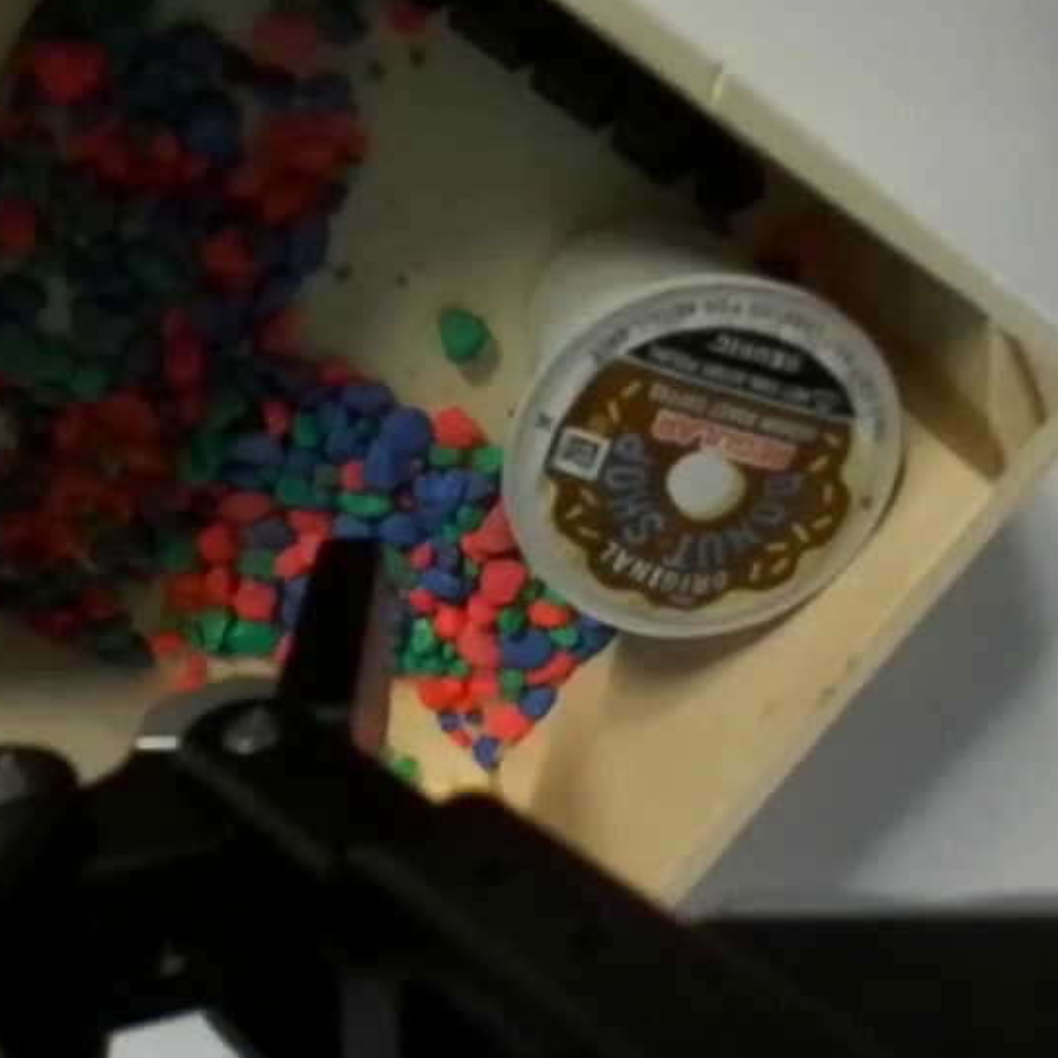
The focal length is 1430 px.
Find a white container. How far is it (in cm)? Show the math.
Location: (707, 418)
Edge pixels: (518, 409), (898, 469)
Size in pixels = sqrt((898 - 518)^2 + (469 - 409)^2) = 385 px
Actual size: about 4.9 cm
Depth = focal length * actual size / size in pixels = 1430 * 4.9 / 385 = 18.2 cm
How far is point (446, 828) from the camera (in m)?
0.095
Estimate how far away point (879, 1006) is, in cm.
8.5
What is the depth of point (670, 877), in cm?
18.4
